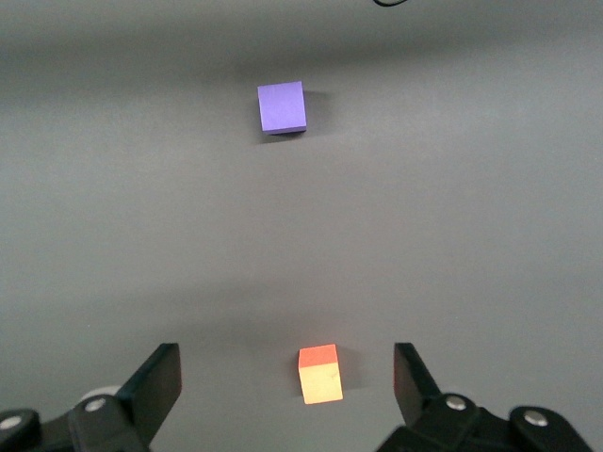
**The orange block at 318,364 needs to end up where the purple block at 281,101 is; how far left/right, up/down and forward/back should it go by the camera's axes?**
Left: 2.1 inches, up: 15.1 inches, back: 2.1 inches.

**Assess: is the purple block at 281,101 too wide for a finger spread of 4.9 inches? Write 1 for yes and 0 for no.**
0

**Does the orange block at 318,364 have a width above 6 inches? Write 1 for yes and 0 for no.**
0

